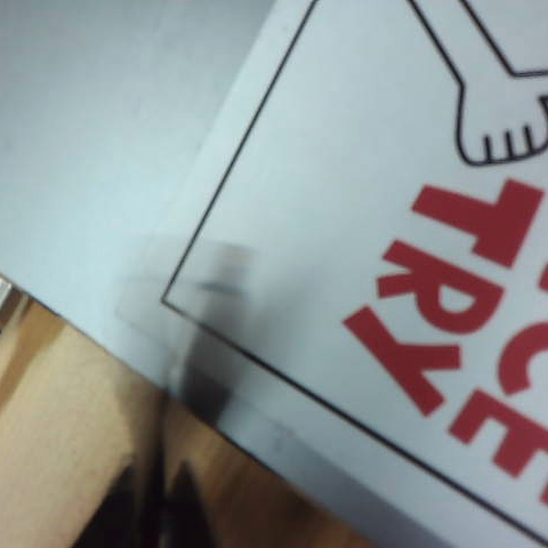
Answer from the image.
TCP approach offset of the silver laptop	2.3 cm
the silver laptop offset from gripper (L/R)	right: 2.4 cm
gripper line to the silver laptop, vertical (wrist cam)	up: 4.6 cm
